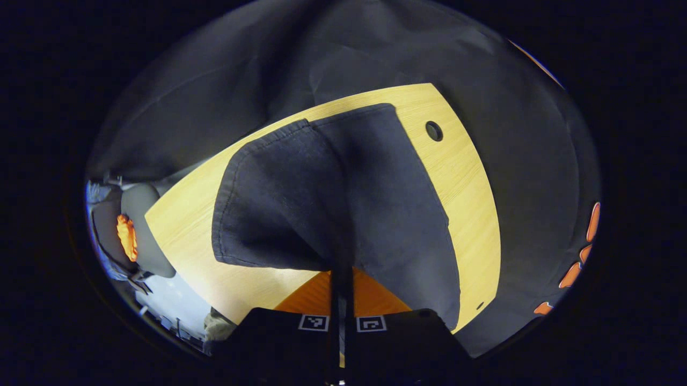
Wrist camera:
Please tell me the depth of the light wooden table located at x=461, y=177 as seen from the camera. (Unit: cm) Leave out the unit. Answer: 37.7
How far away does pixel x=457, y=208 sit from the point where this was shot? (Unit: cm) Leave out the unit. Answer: 36.5
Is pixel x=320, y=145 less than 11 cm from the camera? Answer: No.
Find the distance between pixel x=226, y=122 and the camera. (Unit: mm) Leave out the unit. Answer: 532
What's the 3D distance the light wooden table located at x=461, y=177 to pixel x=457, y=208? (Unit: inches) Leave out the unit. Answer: 3.9
